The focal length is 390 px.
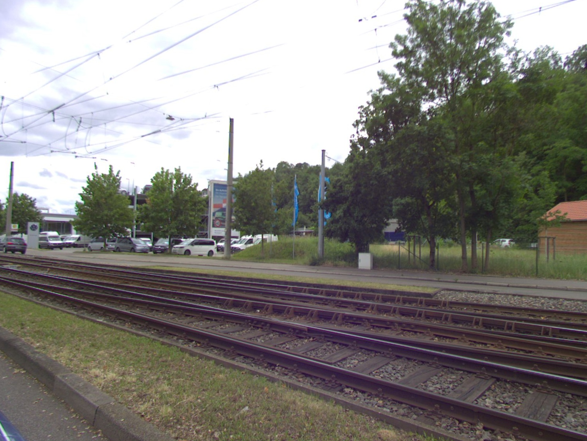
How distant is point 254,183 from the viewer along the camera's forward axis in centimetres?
2957

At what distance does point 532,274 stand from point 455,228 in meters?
4.50

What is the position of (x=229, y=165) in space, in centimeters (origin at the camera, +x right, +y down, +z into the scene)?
(-520, -429, 3212)

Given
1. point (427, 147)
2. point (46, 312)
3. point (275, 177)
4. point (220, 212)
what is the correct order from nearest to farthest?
1. point (46, 312)
2. point (427, 147)
3. point (275, 177)
4. point (220, 212)

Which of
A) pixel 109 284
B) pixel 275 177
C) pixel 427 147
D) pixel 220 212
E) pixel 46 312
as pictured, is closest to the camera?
pixel 46 312

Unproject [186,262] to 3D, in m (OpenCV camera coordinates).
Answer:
(-8.35, 3.19, 31.07)

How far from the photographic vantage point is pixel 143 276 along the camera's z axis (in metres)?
16.7

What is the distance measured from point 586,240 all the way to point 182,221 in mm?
33537

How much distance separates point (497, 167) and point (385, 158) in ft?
17.7

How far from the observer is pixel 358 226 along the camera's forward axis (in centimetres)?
2415

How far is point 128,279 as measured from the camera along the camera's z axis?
50.2 feet

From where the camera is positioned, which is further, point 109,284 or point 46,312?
point 109,284

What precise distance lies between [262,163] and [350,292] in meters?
21.6

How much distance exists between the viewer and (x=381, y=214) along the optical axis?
967 inches

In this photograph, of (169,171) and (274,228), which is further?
(169,171)

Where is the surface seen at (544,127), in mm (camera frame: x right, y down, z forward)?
(12910, -4614, 19763)

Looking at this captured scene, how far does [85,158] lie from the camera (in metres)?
21.6

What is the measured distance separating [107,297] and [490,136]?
1860cm

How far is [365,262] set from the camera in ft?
77.2

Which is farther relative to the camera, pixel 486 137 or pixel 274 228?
pixel 274 228

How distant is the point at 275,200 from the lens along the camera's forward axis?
1222 inches

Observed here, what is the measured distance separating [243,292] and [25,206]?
60.0 m

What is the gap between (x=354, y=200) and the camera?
24.5m
